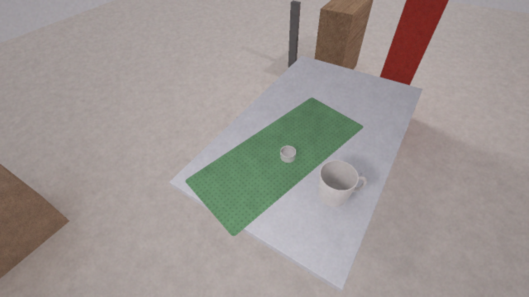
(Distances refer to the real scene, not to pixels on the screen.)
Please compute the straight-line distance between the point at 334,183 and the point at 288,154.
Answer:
17.2 cm
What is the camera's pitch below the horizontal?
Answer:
48°
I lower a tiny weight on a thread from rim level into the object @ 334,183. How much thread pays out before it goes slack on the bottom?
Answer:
9.4 cm
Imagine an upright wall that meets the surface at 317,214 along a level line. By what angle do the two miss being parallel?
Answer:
90°
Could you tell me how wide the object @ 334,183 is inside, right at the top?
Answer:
9.5 cm
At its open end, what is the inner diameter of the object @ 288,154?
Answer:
4.5 cm
